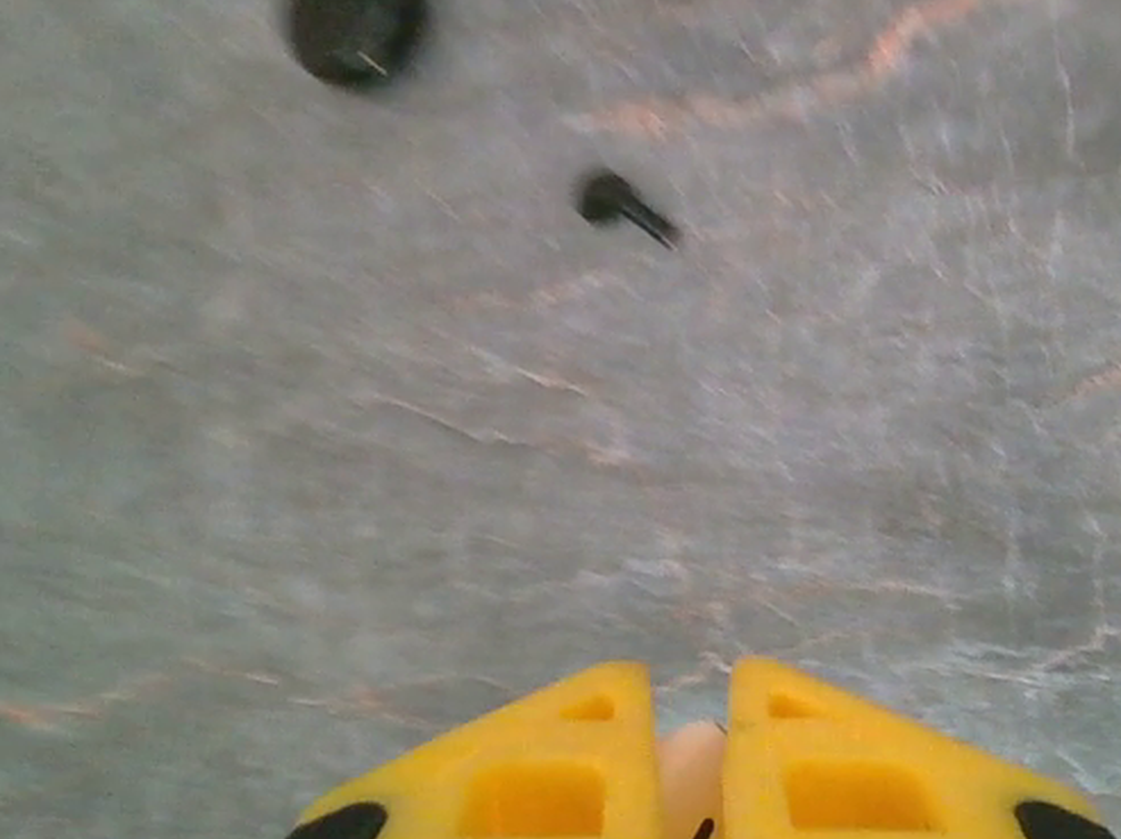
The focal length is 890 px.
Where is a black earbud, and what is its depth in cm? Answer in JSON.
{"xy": [626, 208], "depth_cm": 26.0}
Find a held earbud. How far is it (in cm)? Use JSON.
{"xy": [690, 812], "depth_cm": 9.6}
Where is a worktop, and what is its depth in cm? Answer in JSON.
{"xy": [1051, 173], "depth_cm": 23.1}
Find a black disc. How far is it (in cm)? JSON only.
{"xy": [355, 10], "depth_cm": 27.9}
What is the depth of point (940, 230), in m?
0.240
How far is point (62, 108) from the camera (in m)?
0.344
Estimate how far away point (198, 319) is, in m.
0.320
